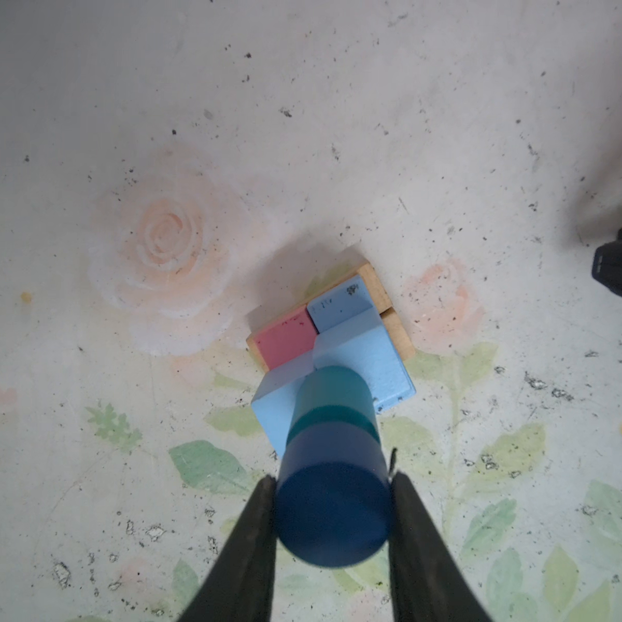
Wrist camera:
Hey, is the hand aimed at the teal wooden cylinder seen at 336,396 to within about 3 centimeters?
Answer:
yes
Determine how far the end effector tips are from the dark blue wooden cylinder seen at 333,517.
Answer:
1.1 centimeters
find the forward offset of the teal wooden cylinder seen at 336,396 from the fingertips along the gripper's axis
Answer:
2.5 centimeters
